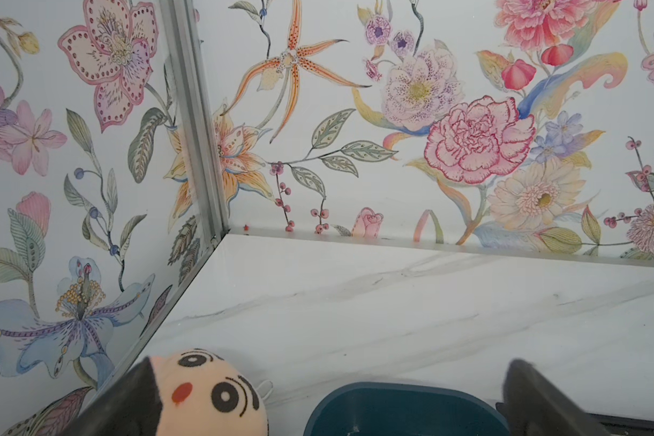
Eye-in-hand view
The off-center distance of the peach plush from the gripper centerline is 0.085 m left.
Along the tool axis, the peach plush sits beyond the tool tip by 0.100 m.
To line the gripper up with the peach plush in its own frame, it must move 0.184 m down.
